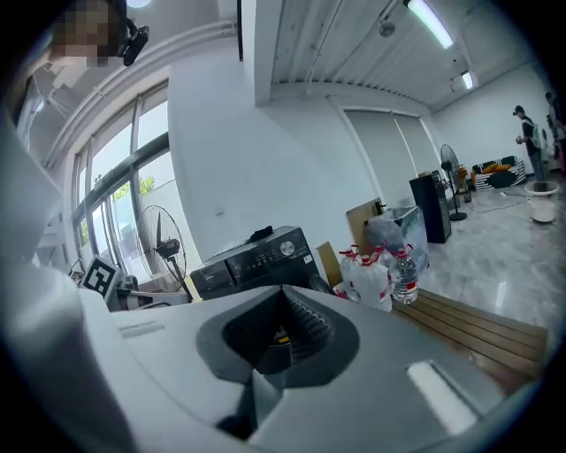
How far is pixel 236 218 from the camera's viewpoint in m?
1.34

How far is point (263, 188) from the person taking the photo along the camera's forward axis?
1.39 m

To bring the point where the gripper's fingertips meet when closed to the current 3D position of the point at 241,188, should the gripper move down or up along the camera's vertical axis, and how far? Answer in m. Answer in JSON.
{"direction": "up", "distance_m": 0.406}

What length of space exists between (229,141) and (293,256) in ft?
4.80

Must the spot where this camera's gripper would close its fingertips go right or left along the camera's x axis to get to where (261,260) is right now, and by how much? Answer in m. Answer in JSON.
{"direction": "left", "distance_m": 0.095}

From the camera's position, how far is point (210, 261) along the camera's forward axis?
26.23 inches

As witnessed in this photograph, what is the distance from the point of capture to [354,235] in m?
1.51

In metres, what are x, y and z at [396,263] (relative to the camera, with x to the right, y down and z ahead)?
(0.945, 0.342, 0.897)

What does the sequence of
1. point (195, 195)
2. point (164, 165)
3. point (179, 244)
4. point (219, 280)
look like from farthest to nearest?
point (164, 165) → point (195, 195) → point (179, 244) → point (219, 280)

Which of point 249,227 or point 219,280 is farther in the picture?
point 249,227

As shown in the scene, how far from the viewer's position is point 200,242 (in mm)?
1273

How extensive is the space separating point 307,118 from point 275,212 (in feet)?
4.37

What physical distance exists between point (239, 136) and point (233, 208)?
2.771 ft

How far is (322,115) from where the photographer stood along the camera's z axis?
1521 mm

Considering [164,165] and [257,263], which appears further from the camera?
[164,165]

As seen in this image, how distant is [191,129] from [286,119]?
1192 millimetres

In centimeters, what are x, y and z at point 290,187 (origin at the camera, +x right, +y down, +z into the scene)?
(7.5, -38.5, 143.2)

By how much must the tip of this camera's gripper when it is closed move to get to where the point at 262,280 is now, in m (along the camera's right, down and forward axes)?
(-0.093, 0.220, 0.484)

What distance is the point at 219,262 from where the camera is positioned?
562mm

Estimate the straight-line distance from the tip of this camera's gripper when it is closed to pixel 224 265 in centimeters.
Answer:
54.6

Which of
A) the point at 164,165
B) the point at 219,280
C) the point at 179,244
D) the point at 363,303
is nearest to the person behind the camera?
the point at 219,280

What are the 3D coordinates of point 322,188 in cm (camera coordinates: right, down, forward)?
(44.7, -38.7, 148.8)

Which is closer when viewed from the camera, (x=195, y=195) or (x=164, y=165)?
(x=195, y=195)

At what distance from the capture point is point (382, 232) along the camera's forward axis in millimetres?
1260

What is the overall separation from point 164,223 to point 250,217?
804 millimetres

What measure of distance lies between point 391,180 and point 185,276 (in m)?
3.00

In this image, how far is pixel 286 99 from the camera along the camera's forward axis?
1.44m
